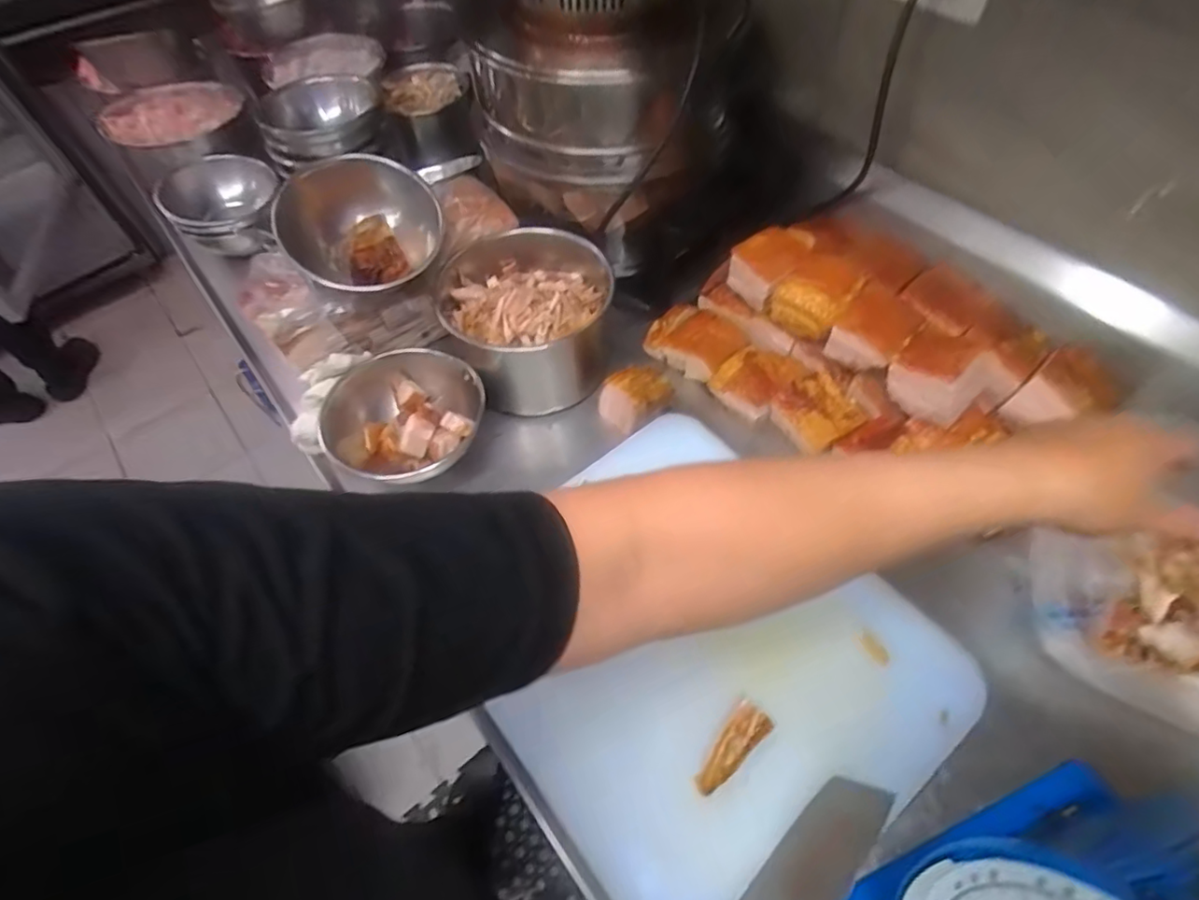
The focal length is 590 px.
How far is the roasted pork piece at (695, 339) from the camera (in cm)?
72.3
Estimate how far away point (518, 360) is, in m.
0.65
